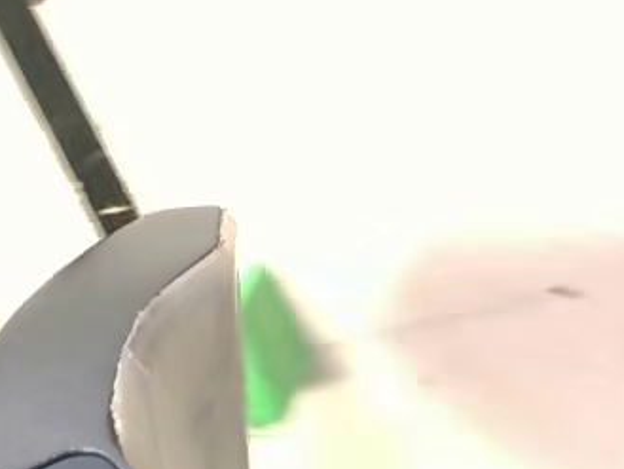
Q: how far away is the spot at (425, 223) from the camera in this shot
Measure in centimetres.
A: 22.9 cm
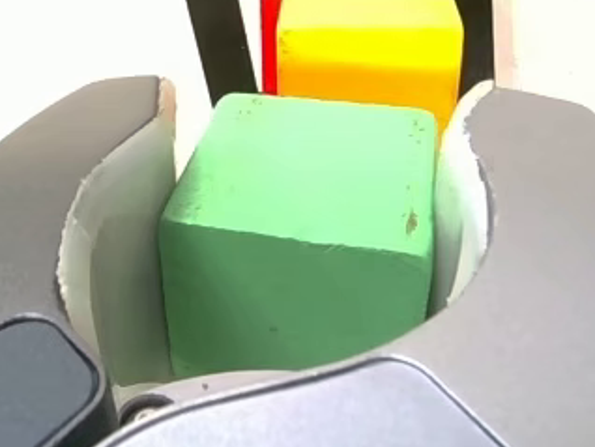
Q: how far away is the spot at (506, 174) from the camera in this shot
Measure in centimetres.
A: 8.5 cm
